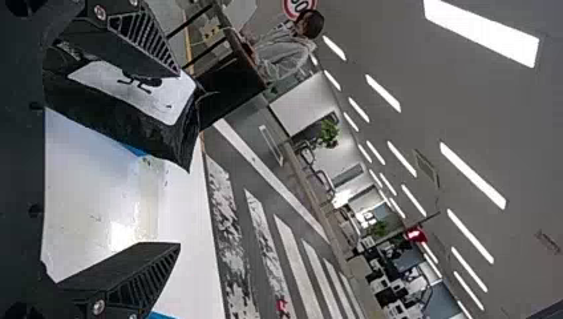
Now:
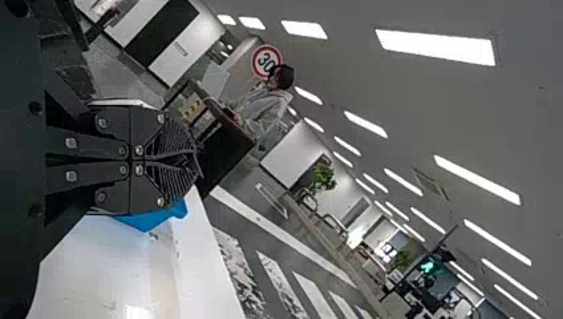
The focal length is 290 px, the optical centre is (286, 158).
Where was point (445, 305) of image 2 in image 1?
[404, 277]
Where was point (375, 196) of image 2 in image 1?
[371, 165]
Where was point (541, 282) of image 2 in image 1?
[495, 279]
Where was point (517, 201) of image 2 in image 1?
[502, 205]
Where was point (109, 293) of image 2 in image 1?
[97, 206]
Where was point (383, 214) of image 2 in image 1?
[373, 184]
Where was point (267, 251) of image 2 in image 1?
[254, 191]
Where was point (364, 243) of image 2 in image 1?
[348, 206]
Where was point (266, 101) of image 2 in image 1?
[288, 47]
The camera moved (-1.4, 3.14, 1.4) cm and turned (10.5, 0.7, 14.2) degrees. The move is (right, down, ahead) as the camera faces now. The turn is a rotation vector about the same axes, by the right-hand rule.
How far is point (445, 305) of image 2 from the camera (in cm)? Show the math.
Same point in image 1: (404, 277)
Lens distortion: small
Without the rotation = (404, 277) rotated by (-10.5, -0.7, -14.2) degrees = (445, 307)
Shift in y = 307 - 305 = 2 px, too small to triangulate
Depth by eye: about 848.1 cm
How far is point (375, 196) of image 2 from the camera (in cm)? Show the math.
Same point in image 1: (371, 165)
Lens distortion: small
Without the rotation = (371, 165) rotated by (-10.5, -0.7, -14.2) degrees = (374, 197)
Shift in x = 374 - 375 = -1 px, too small to triangulate
Depth by eye: about 854.3 cm
